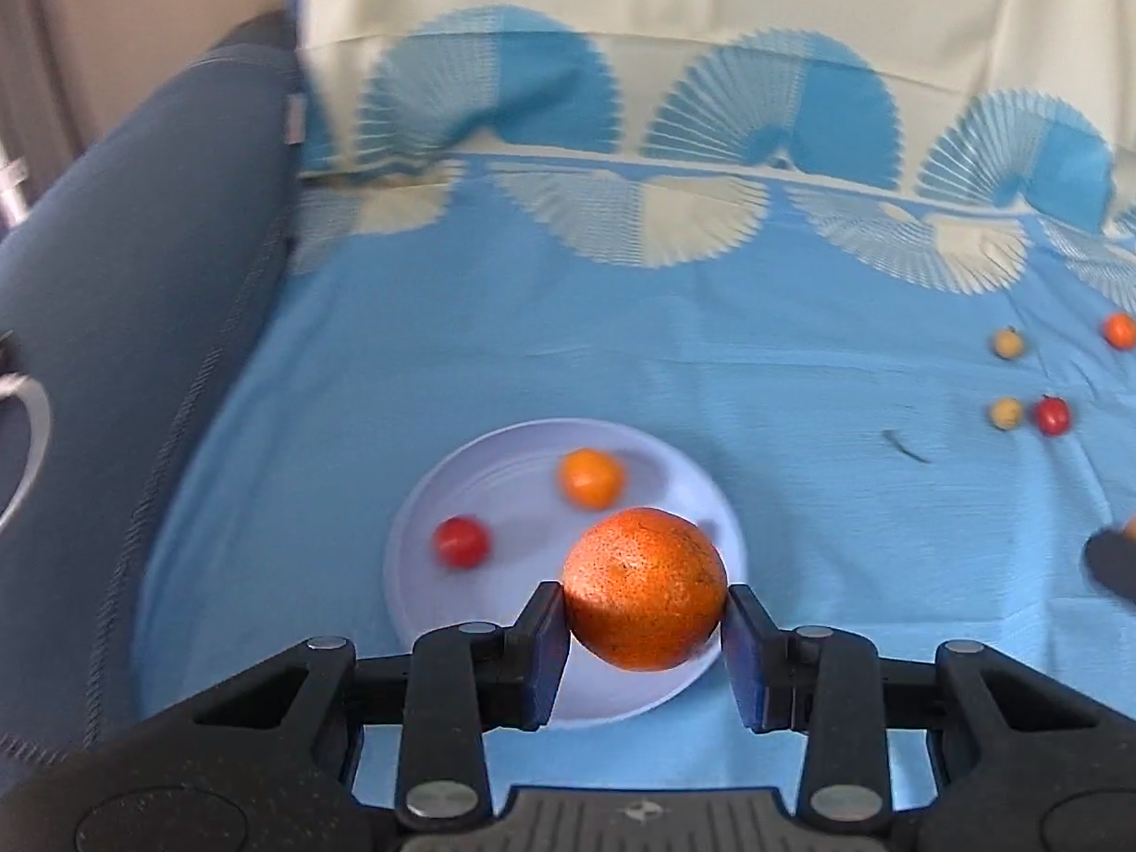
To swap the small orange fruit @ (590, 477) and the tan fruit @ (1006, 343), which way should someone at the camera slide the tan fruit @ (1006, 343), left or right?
Left.

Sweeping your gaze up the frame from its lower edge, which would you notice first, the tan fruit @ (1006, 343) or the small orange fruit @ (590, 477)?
The small orange fruit.

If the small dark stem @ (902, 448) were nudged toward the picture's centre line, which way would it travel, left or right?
Left.

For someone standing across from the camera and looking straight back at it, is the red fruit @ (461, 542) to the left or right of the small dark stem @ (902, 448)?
Right.

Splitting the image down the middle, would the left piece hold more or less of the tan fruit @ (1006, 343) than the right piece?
Less.

